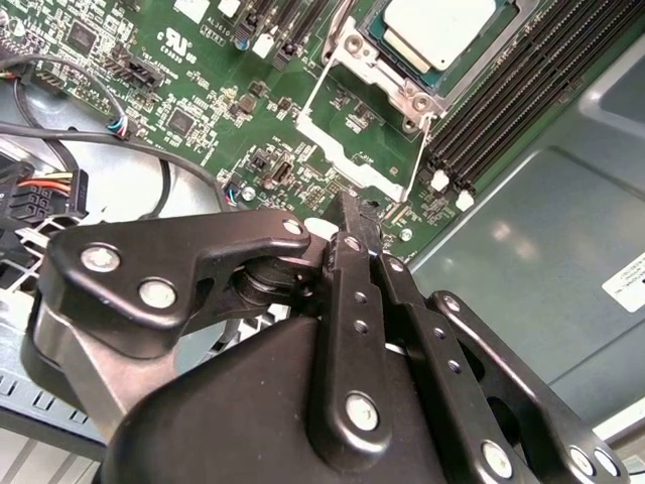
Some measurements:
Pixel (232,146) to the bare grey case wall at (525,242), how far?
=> 0.161 m
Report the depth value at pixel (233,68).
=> 0.202 m
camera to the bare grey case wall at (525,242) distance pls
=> 0.194 m
